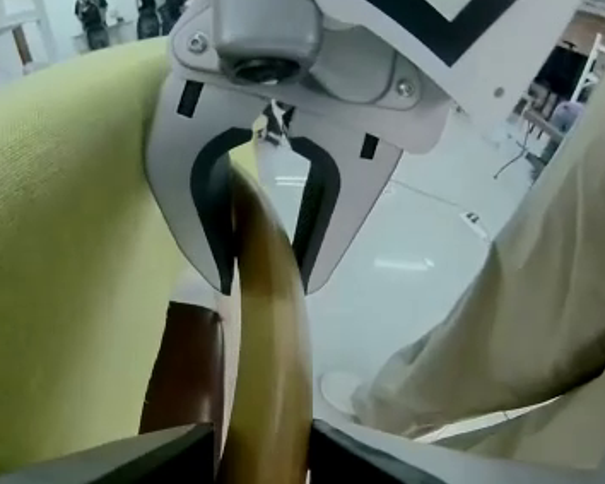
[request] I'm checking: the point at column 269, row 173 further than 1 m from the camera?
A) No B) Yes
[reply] B)
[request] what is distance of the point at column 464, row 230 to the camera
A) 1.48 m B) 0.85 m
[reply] A)
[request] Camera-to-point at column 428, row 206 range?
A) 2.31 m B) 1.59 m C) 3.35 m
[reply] B)
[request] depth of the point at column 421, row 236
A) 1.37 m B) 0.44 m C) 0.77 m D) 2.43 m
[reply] A)
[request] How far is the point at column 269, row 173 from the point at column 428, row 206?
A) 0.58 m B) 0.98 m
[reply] B)
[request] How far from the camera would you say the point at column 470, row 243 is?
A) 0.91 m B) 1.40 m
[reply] B)
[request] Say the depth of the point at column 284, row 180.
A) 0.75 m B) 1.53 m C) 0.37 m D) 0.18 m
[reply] B)
